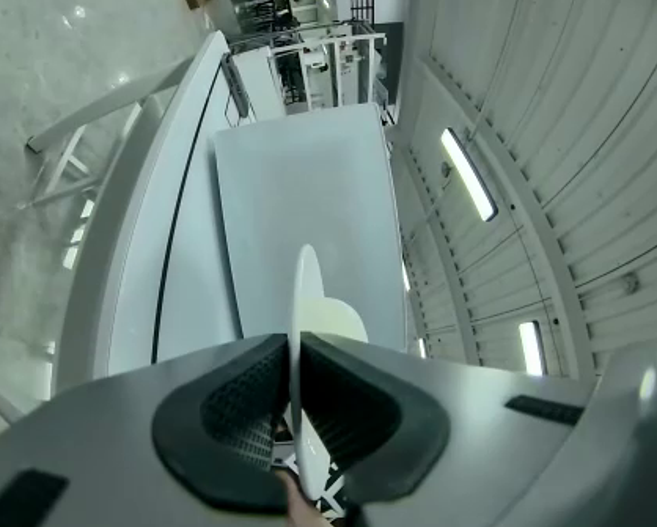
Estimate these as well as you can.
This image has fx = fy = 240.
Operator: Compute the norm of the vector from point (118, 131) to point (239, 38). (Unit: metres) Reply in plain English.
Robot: Between point (118, 131) and point (239, 38), the distance is 2.58 meters.
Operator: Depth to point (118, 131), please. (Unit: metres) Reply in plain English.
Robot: The camera sees point (118, 131) at a depth of 0.76 meters.
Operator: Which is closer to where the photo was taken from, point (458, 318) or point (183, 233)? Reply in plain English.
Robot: In this photo, of point (458, 318) and point (183, 233), the one closer to the camera is point (183, 233).
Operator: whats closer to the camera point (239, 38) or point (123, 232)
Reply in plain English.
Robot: Of the two, point (239, 38) and point (123, 232), the one nearest the camera is point (123, 232).
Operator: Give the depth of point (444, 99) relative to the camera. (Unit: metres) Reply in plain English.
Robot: Measured from the camera, point (444, 99) is 2.68 meters away.
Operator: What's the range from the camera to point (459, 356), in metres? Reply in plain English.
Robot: The camera is separated from point (459, 356) by 3.66 meters.
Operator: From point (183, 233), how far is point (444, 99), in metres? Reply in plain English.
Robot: The distance from point (183, 233) to point (444, 99) is 3.71 meters.
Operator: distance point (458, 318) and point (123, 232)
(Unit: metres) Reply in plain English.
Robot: The segment joining point (458, 318) and point (123, 232) has a length of 4.05 meters.
